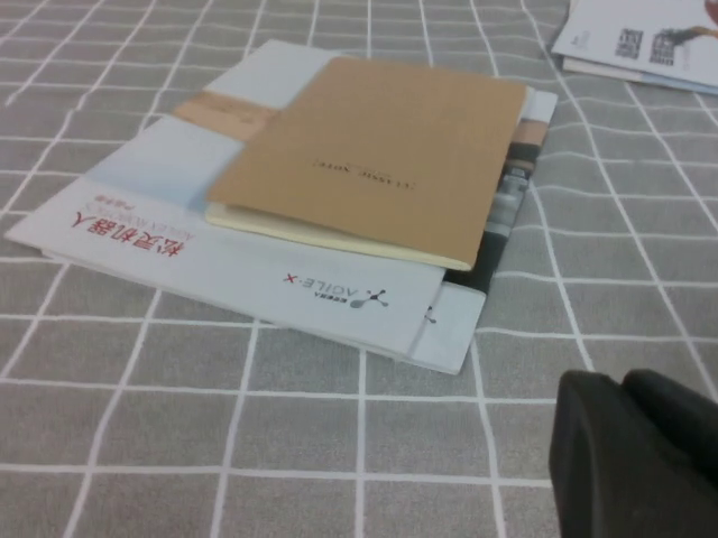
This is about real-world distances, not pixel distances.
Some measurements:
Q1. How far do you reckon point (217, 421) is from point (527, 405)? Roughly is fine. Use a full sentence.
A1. The straight-line distance between point (217, 421) and point (527, 405) is 12 cm.

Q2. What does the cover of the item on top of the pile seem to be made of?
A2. It seems to be made of brown kraft paper or thin card.

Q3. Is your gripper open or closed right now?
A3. Can't tell; only part is visible

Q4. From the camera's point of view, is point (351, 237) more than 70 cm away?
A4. no

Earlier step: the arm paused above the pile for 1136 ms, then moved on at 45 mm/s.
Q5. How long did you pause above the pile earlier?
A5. I paused above the pile for 1136 ms.

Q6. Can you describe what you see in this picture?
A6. A tan notebook rests on a stack of mostly white printed booklets on a grey surface with a white grid, with more printed papers at the top right and a dark object at the lower right.

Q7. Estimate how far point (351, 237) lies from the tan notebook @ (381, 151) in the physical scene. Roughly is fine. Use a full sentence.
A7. In the real scene, the tan notebook @ (381, 151) and point (351, 237) are separated by 8 cm, point to point.

